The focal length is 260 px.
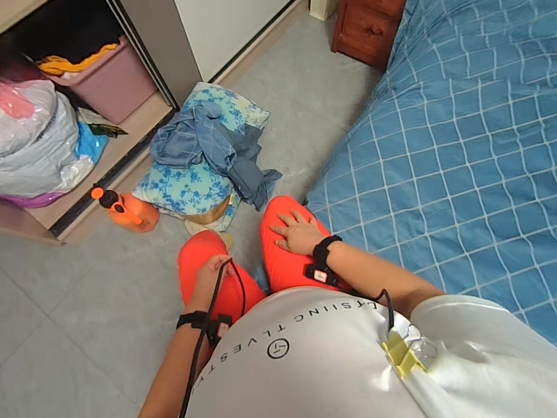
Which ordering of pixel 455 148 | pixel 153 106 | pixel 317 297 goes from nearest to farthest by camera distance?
pixel 317 297, pixel 455 148, pixel 153 106

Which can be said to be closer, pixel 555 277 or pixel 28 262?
pixel 555 277

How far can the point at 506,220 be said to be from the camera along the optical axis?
28.03 inches

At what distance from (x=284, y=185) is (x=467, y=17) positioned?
3.211 feet

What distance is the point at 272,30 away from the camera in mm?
1534

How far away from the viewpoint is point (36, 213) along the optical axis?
1.150 metres

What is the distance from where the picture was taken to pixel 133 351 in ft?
3.724

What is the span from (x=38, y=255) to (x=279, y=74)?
5.287 feet

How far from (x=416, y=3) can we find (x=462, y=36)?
32.1cm

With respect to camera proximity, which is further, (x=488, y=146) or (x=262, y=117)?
(x=262, y=117)

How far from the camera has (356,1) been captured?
130.1 centimetres

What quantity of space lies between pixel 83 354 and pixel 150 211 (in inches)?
26.62

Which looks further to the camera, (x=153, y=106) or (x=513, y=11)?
(x=153, y=106)

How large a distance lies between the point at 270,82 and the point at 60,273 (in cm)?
150.7

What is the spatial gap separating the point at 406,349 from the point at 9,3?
1.264 m

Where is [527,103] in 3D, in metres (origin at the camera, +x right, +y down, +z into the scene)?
(0.799, -0.340, 0.826)

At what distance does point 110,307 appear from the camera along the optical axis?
118.5 cm

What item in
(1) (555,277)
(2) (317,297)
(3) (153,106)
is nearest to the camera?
(2) (317,297)

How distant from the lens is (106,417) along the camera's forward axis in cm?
108.0

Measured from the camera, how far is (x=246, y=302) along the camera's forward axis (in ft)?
1.819

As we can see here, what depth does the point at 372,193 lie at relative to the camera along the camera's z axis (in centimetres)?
73.4

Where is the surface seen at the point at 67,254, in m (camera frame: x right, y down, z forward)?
(-1.017, 0.221, 1.238)

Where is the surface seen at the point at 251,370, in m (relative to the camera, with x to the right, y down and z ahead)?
(-0.027, 0.162, 0.258)
